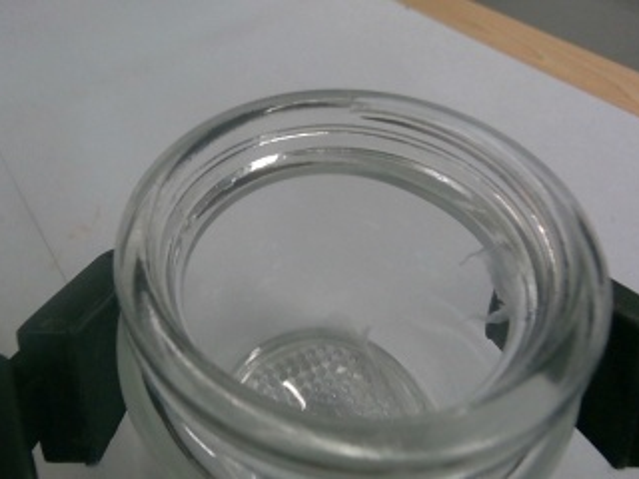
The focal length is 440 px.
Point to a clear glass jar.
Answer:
(362, 290)

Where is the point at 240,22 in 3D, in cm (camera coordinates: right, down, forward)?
(-5.7, -15.6, 30.9)

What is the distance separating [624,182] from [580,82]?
0.135m

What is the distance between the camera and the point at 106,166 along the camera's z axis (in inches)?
8.09

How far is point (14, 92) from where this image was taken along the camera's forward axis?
239 millimetres

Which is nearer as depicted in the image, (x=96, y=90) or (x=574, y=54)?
(x=96, y=90)

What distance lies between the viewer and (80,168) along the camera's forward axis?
0.204m

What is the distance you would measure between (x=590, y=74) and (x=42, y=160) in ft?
1.225

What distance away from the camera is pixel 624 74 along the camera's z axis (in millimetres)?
342

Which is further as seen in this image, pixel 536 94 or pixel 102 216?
pixel 536 94

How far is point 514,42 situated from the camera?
1.189 ft

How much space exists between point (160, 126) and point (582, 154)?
226 mm

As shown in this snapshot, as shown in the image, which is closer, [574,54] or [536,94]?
[536,94]

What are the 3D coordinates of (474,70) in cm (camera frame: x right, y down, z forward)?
(10.1, -11.0, 29.0)

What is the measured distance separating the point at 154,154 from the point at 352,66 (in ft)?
0.466

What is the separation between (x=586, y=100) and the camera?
27.5 cm

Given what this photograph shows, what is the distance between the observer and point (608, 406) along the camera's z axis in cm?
7.7

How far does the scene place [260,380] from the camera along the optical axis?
13.5 cm
